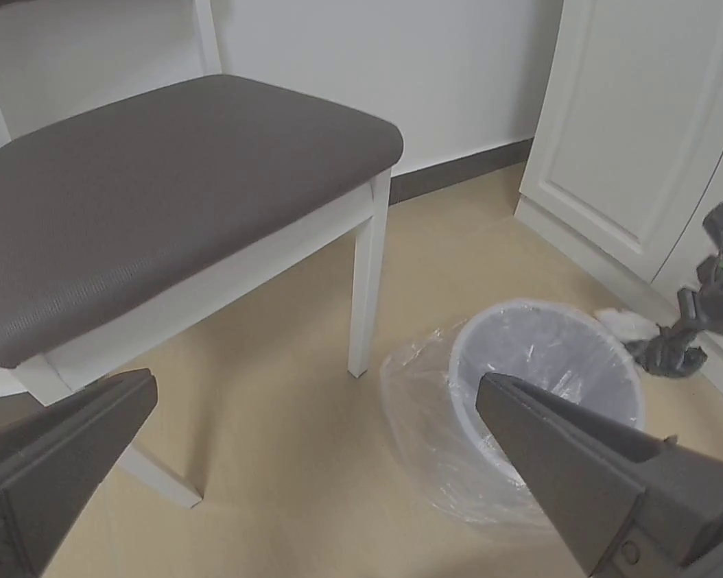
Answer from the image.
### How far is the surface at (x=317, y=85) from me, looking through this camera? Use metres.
In camera coordinates, the surface at (x=317, y=85) has a depth of 0.627 metres.

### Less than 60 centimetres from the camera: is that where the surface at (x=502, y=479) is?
yes

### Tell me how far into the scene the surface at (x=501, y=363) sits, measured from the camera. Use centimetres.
The distance between the lens and the surface at (x=501, y=363) is 45.5 centimetres.

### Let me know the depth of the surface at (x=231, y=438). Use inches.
The estimated depth of the surface at (x=231, y=438) from the camera is 20.9 inches.

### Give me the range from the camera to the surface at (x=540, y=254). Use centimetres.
From the lens, the surface at (x=540, y=254) is about 86.7 centimetres away.

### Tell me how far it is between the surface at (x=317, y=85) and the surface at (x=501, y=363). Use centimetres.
Straight-line distance, the surface at (x=317, y=85) to the surface at (x=501, y=363): 59.3 centimetres.

